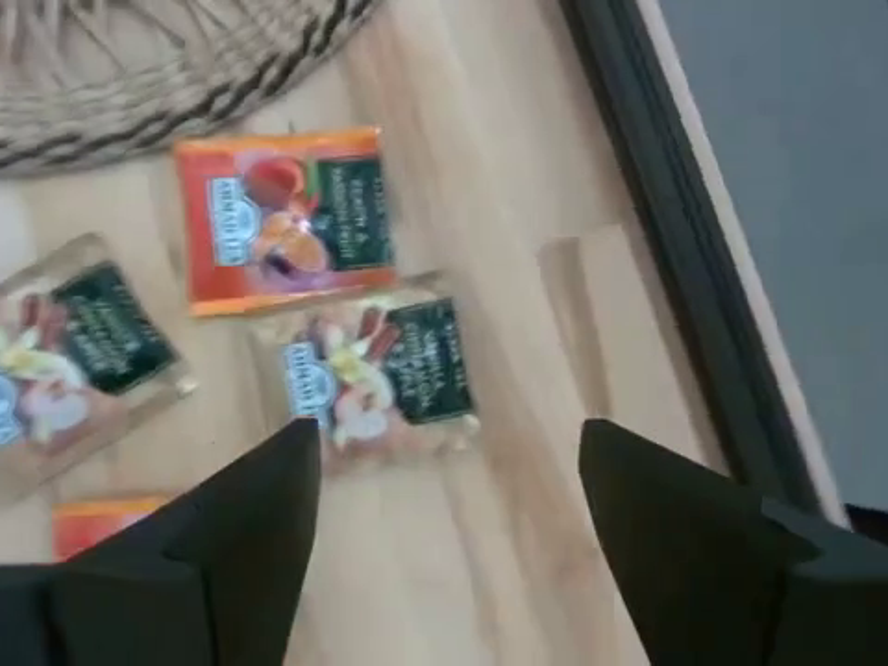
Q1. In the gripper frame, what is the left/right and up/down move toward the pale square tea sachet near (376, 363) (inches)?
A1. The gripper should go 0.7 inches to the left and 1.3 inches down.

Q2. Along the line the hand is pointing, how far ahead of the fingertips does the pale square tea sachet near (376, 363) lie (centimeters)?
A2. 11.1 centimeters more.

